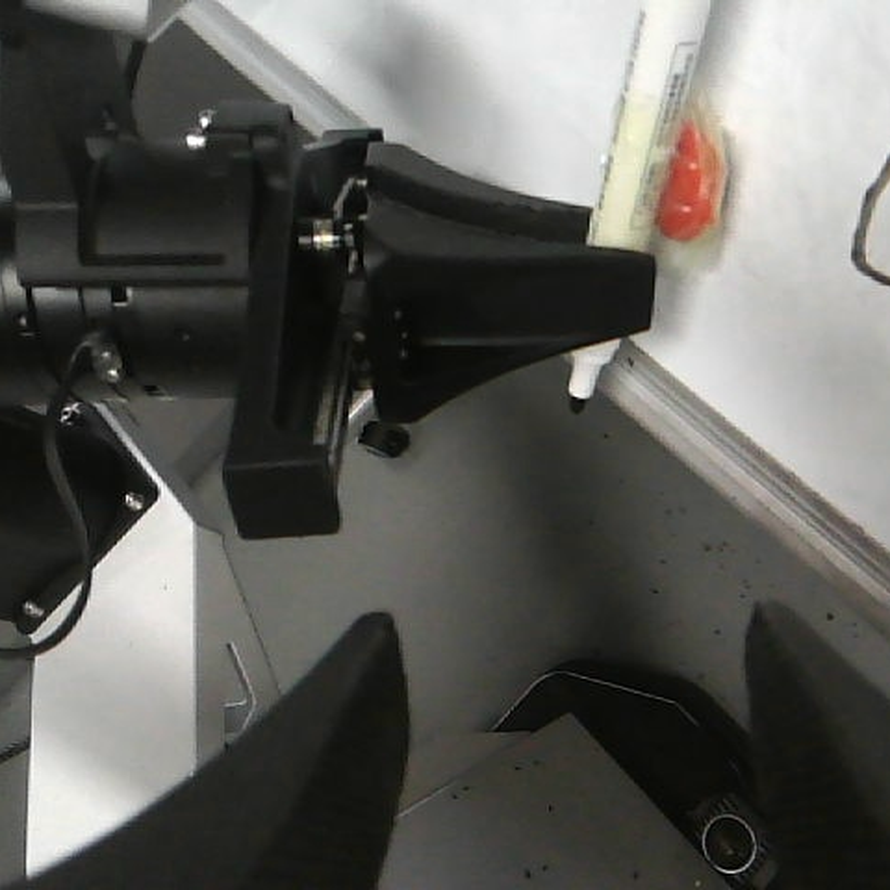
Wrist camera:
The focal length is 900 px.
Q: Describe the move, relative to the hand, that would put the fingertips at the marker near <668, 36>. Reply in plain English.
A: Shift 0.9 inches right, 3.2 inches up and 4.9 inches forward.
